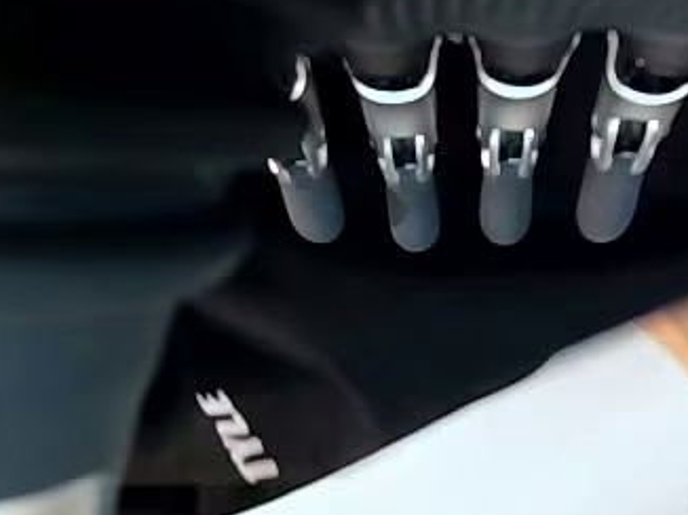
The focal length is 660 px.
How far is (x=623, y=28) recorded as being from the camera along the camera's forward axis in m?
0.092

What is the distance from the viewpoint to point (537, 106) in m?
0.137

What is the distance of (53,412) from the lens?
7.5 cm

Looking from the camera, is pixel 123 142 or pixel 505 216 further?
pixel 505 216

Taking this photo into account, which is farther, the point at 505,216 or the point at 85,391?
the point at 505,216

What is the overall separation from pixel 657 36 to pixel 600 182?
0.067 m

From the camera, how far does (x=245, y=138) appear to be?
0.236 feet

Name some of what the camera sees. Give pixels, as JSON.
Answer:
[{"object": "black cloth", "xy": [423, 323]}]

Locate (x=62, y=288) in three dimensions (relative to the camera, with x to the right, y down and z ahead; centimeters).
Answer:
(-2.7, 0.3, 6.8)

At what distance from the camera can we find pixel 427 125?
14.2 centimetres

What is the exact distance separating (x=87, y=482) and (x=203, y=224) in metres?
0.035

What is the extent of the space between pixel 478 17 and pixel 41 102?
53mm

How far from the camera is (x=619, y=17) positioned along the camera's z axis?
0.294 feet

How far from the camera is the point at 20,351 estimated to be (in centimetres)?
7.0

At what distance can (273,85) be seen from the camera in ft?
0.240

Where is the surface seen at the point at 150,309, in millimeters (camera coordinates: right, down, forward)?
(-21, 6, 75)
